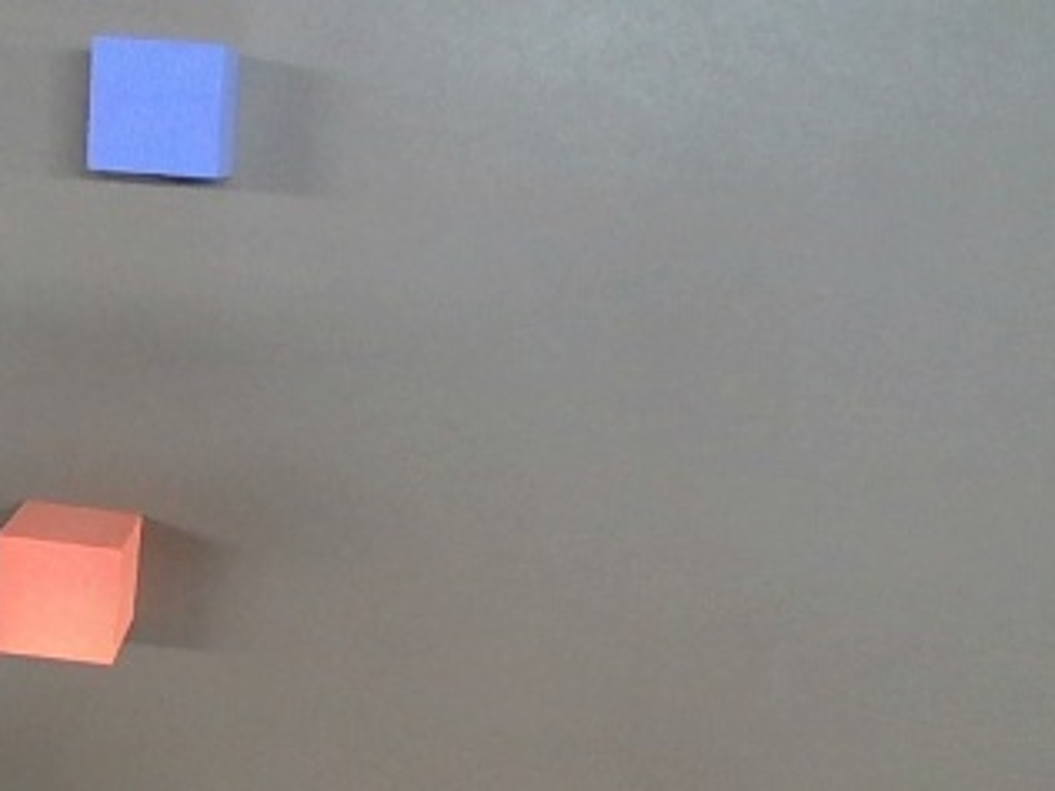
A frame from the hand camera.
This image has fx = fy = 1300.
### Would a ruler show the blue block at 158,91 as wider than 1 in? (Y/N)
Y

